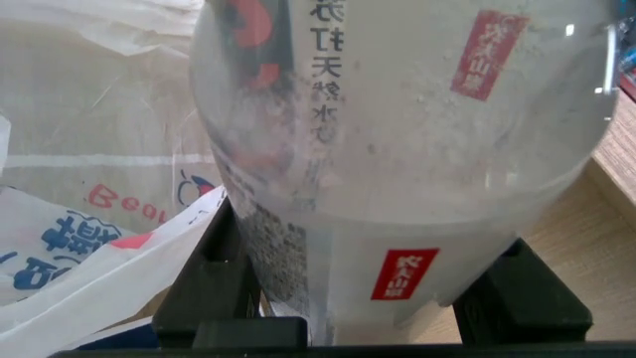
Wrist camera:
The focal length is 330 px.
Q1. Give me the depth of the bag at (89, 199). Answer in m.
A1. 0.220

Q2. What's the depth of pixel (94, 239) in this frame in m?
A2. 0.203

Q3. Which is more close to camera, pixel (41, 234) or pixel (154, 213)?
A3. pixel (41, 234)

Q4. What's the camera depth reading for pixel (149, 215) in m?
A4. 0.242

